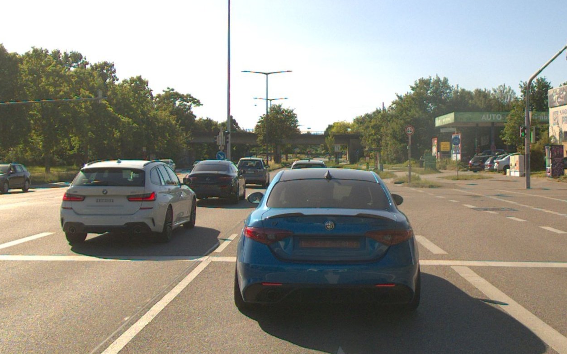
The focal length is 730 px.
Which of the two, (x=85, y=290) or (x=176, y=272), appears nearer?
(x=85, y=290)

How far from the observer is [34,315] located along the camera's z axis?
7289 millimetres

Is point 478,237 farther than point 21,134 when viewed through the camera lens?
No

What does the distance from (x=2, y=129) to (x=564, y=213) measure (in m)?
50.2

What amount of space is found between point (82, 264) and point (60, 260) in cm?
51

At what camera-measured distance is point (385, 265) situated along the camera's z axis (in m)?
6.43

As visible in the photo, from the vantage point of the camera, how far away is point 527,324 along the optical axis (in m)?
6.80

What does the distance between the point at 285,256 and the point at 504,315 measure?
2.41 meters

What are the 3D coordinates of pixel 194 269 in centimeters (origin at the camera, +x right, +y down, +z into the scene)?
(-122, 122, 1022)

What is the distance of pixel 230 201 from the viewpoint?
81.8 ft

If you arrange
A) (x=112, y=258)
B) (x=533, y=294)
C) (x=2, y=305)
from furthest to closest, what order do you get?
(x=112, y=258)
(x=533, y=294)
(x=2, y=305)

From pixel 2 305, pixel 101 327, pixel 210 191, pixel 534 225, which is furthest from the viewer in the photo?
pixel 210 191

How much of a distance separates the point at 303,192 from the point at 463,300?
2370 mm

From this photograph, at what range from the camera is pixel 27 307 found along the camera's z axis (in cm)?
785

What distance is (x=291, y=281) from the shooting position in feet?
21.0

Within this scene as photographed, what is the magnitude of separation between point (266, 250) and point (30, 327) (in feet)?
7.51

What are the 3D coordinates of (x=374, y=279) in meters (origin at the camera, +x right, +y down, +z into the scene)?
(0.79, 0.85, 6.34)

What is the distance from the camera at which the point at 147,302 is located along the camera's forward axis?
25.7ft

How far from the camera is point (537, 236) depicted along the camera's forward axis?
1475cm

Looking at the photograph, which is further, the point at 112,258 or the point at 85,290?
the point at 112,258

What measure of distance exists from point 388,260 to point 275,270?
1.01 meters

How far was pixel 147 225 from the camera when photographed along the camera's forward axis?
40.4ft

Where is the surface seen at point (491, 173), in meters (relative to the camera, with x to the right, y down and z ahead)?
(15.83, -0.26, 54.58)
